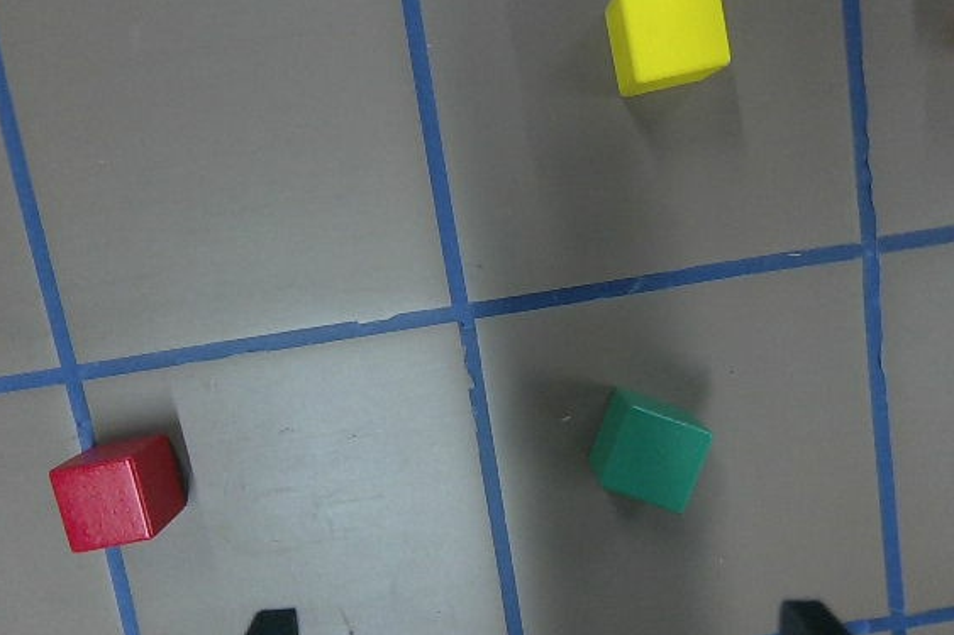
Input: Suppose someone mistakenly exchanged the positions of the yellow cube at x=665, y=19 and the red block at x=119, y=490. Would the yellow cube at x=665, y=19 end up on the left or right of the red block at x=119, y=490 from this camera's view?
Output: Left.
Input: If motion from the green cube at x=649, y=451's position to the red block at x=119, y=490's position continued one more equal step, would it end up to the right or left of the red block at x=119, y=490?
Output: Left.
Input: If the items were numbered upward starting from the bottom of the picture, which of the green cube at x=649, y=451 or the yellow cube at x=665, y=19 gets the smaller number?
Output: The green cube.
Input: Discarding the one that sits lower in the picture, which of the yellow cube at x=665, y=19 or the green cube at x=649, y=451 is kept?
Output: The yellow cube.
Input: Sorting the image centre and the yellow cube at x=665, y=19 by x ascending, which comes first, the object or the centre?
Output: The centre.
